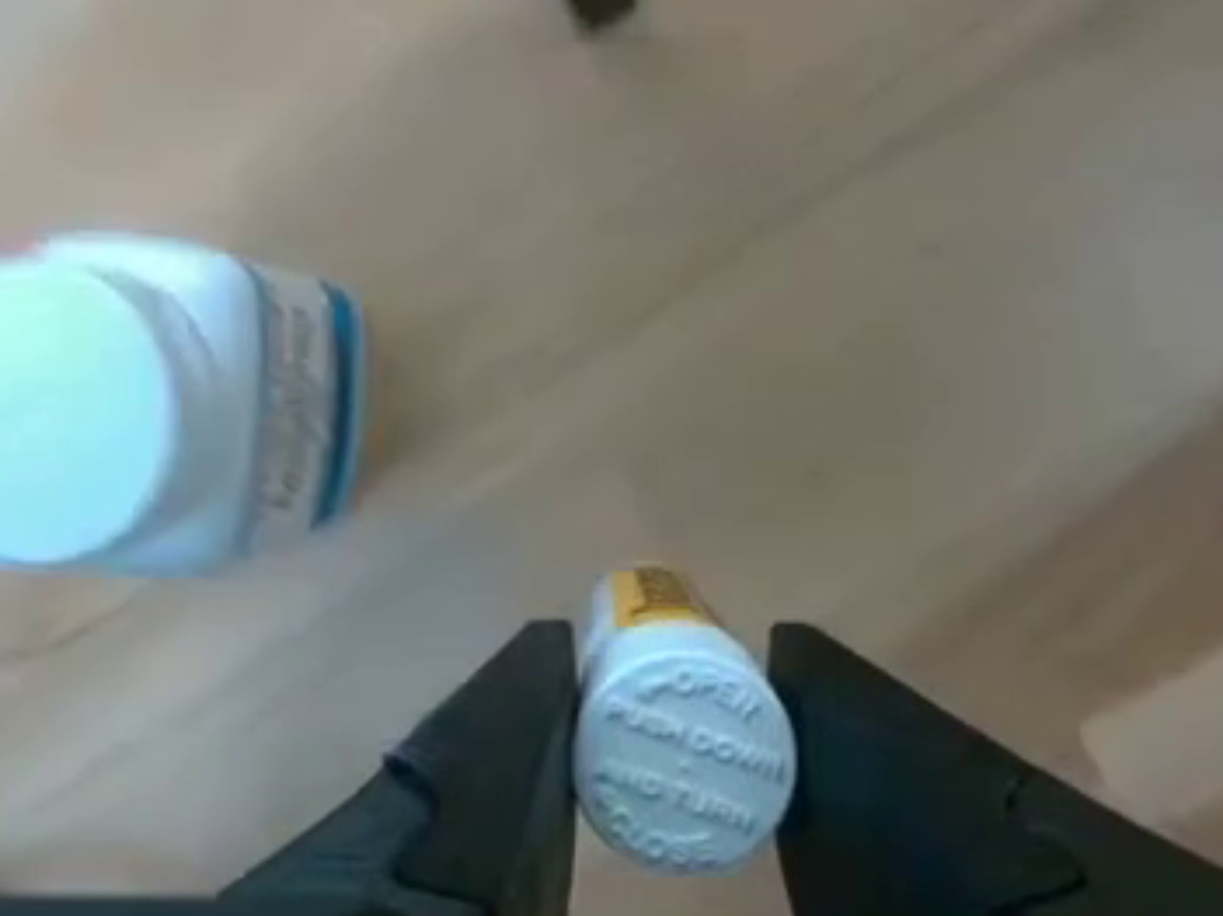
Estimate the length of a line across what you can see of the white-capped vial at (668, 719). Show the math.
Physical size ≈ 1.6 cm
Edges: (580, 719), (789, 719)
Size in pixels = 789 − 580 = 209 px
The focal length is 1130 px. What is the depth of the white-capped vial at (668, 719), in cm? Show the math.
Distance from the camera = focal length × physical size / size in pixels = 1130 × 1.6 / 209 = 8.7 cm
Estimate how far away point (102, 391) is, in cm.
14.5
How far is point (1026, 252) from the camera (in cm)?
21.0
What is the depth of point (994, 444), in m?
0.21
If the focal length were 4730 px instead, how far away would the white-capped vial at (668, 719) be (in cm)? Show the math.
Distance from the camera = focal length × physical size / size in pixels = 4730 × 1.6 / 209 = 36.2 cm
